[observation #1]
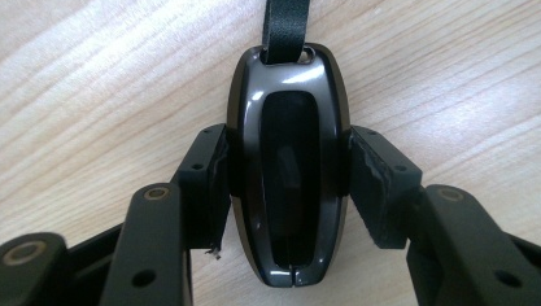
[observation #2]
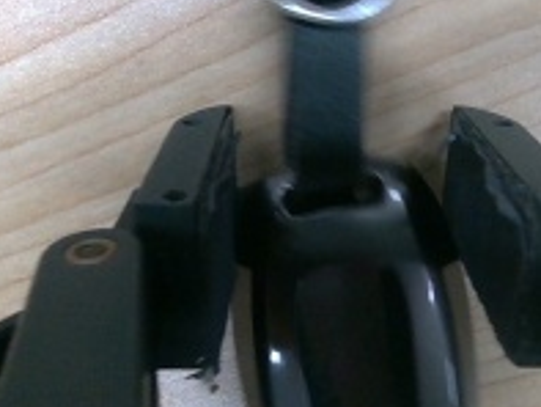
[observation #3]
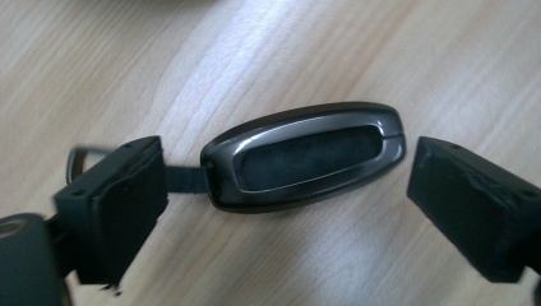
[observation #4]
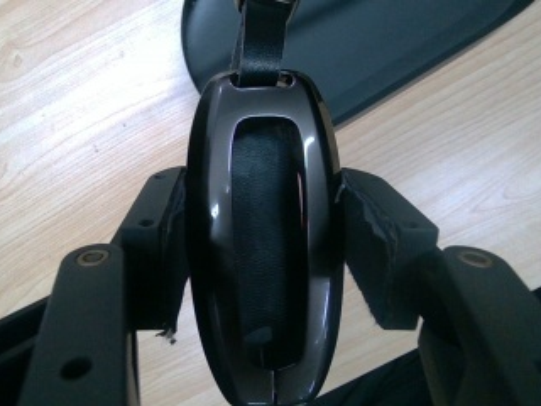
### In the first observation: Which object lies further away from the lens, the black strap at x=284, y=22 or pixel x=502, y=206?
pixel x=502, y=206

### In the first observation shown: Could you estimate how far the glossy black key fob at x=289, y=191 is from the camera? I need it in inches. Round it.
~4 inches

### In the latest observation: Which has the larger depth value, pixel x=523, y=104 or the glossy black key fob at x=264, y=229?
pixel x=523, y=104

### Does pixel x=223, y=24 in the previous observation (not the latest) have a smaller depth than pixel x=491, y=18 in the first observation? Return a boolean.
false

